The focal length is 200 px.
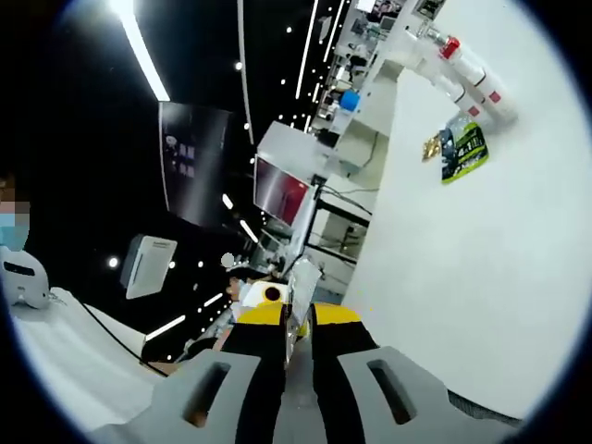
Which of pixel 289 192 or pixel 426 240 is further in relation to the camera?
pixel 289 192

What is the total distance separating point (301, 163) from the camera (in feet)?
14.497

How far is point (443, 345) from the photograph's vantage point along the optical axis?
0.465ft

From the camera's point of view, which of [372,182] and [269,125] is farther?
[269,125]

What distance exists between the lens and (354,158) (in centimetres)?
359.9

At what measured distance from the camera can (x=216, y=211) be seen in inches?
32.28

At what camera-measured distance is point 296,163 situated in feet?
14.523

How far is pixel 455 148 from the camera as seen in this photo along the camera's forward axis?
0.809 ft

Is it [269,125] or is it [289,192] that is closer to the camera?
[289,192]

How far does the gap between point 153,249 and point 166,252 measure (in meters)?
0.348

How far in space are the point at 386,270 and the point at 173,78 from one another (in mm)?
2656

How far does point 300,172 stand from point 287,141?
862 mm

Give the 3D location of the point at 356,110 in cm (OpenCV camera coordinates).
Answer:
(88.1, -162.0, 252.7)

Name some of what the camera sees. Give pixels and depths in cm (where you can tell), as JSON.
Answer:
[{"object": "packet", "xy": [462, 153]}, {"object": "sachet", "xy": [431, 146], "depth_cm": 33.8}]

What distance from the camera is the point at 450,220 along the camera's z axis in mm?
227

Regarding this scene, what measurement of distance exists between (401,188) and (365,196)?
174.2 cm

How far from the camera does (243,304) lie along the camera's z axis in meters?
0.248

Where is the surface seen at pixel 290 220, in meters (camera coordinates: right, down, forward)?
(-0.031, 0.010, 0.888)
